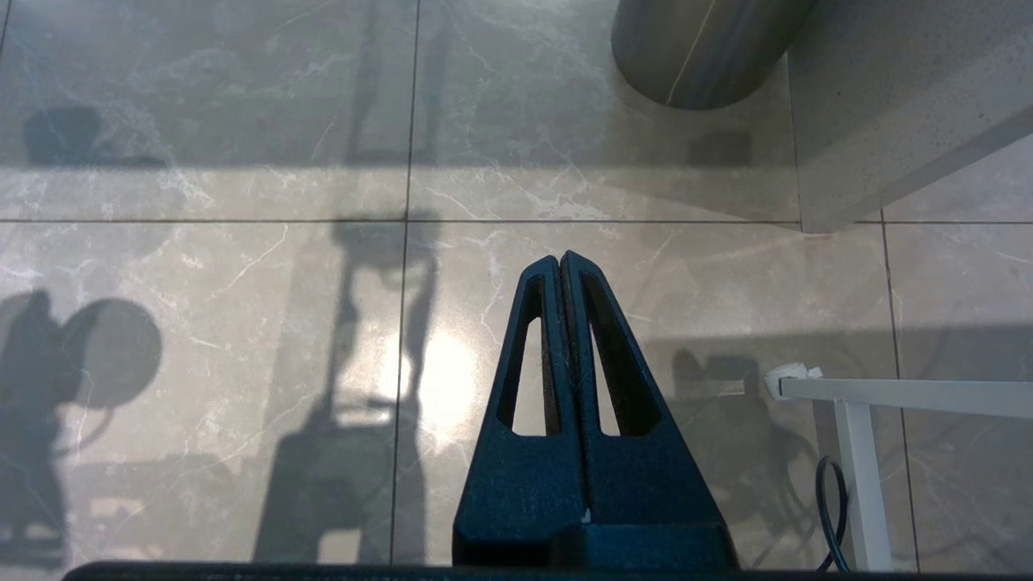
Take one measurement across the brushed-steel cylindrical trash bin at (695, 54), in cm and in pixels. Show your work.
Actual size ≈ 19.6 cm
Edge pixels: (614, 54), (781, 54)
Apparent size = 781 - 614 = 167 px
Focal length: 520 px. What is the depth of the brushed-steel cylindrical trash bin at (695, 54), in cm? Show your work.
Depth = focal length × actual size / apparent size = 520 × 19.6 / 167 = 61.0 cm
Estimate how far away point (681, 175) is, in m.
0.654
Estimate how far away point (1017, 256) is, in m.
0.616
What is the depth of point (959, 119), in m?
0.396
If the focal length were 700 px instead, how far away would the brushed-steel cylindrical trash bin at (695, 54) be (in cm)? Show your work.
Depth = focal length × actual size / apparent size = 700 × 19.6 / 167 = 82.2 cm
